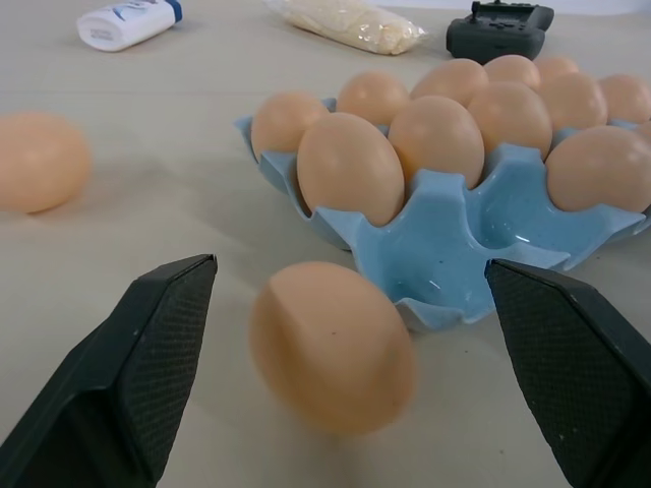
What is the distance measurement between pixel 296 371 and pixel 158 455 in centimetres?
3.8

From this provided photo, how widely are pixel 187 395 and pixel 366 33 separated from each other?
41.5 centimetres

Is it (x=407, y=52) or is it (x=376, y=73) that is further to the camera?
(x=407, y=52)

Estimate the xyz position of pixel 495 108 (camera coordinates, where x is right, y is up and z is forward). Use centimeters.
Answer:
(7.8, 6.3, 18.1)

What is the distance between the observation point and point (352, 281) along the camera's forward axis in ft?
0.357

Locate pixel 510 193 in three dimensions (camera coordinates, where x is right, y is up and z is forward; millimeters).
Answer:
(81, 22, 173)

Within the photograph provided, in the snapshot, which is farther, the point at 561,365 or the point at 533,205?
the point at 533,205

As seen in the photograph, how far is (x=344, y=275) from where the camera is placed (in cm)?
11.1

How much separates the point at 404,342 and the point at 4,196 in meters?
0.174

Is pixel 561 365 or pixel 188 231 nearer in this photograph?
pixel 561 365

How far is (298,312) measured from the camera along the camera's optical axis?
0.102m

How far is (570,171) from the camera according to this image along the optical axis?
0.165 metres

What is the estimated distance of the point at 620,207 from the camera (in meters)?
0.157

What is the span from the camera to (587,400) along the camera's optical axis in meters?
0.065

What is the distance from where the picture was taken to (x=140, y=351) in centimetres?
6.1

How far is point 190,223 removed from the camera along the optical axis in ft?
0.605

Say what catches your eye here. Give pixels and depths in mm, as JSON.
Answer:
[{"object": "loose egg", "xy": [331, 347], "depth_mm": 96}]

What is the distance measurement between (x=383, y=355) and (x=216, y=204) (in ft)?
0.423
